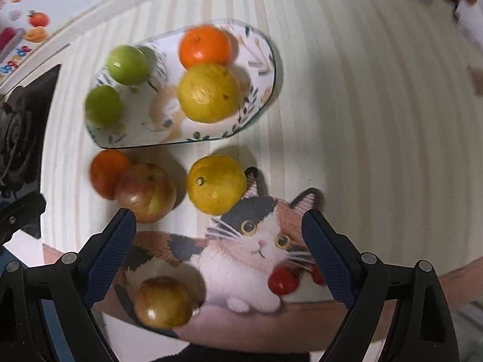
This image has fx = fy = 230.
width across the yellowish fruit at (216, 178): 2 inches
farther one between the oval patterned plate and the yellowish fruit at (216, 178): the oval patterned plate
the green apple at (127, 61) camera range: 10 inches
